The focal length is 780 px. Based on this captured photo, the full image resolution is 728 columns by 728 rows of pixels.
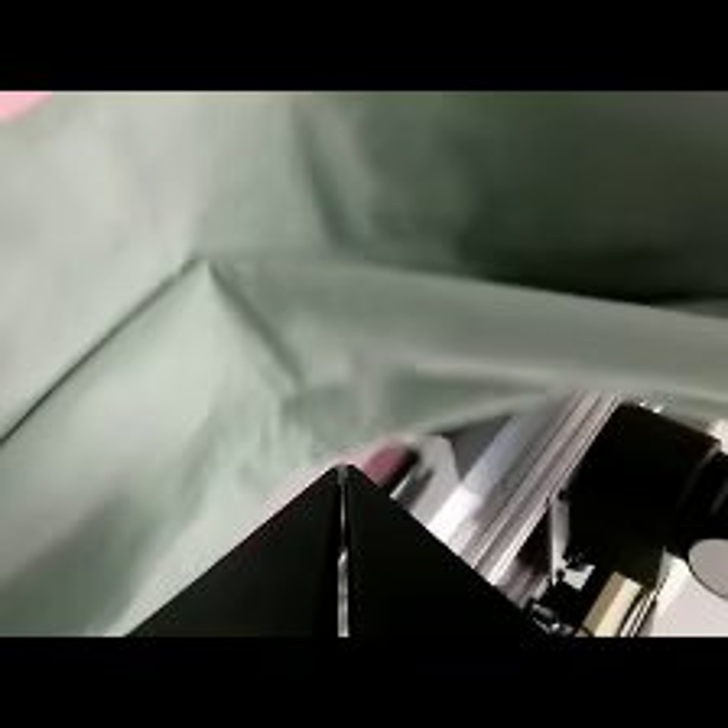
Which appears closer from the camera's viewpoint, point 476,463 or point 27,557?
point 27,557

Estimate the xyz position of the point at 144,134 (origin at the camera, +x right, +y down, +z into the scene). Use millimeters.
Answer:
(-45, -56, 179)

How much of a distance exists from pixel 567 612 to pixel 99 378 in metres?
0.649

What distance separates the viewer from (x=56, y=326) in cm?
18.5

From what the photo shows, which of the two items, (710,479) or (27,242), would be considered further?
(710,479)

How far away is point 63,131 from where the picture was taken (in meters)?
0.164

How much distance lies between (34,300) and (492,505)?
1.297ft

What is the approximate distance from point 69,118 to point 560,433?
1.487ft

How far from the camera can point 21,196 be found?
16.3cm

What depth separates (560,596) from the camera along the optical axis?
710 mm

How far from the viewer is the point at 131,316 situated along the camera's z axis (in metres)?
0.203

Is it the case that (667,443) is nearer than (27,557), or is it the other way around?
(27,557)

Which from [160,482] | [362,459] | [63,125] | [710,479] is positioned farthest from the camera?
[710,479]

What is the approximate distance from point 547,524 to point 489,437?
147mm

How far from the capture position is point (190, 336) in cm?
22.2

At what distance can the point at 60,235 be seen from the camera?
17.4 centimetres

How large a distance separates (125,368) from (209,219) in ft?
0.151

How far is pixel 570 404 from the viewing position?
555mm

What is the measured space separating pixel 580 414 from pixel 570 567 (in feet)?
0.613

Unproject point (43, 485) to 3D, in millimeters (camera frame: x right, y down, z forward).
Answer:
(-78, 29, 205)

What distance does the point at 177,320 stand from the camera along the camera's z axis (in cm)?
21.5

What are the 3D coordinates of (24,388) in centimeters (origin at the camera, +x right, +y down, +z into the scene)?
(-7.5, 0.3, 18.6)

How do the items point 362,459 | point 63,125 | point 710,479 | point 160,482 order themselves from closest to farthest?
1. point 63,125
2. point 160,482
3. point 362,459
4. point 710,479
